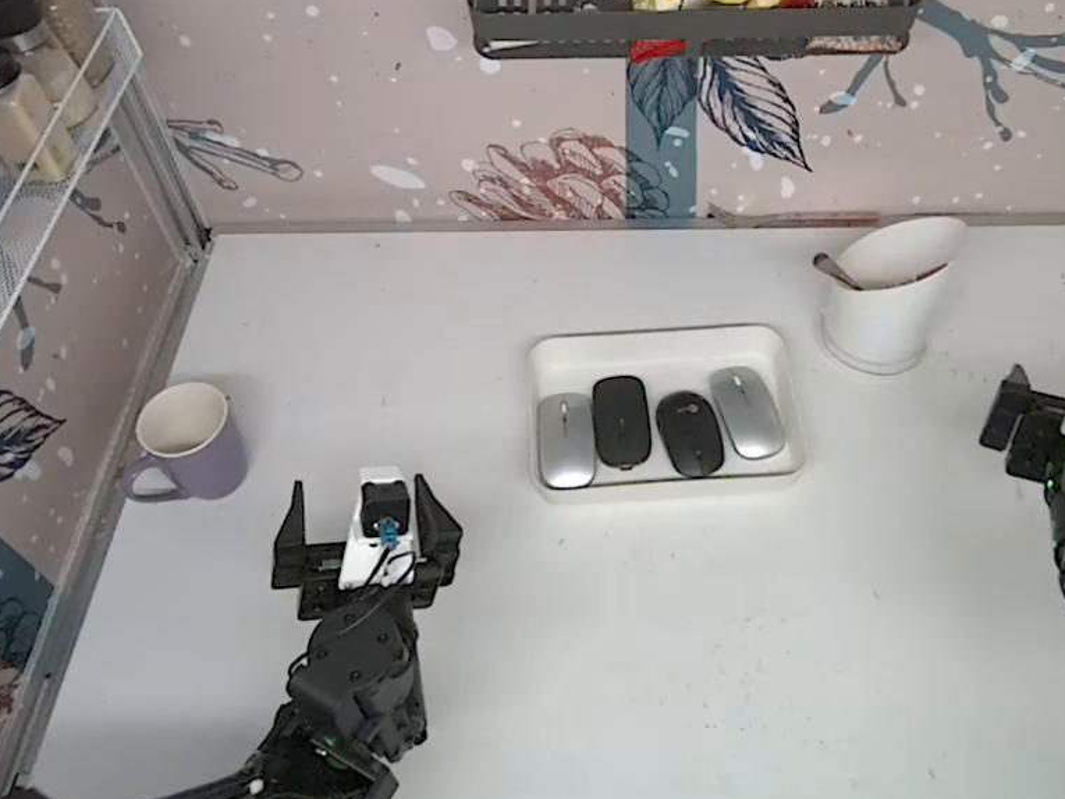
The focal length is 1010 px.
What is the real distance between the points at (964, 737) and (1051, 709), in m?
0.08
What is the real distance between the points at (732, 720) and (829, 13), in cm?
62.1
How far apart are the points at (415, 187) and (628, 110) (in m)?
0.28
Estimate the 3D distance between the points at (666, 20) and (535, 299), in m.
0.40
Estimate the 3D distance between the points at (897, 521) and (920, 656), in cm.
17.3
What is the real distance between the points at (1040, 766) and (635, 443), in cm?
44.5
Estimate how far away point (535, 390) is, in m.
1.05
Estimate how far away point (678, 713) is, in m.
0.86
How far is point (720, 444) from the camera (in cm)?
100.9
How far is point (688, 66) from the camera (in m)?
1.13
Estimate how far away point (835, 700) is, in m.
0.87
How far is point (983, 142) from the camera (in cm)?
121.3
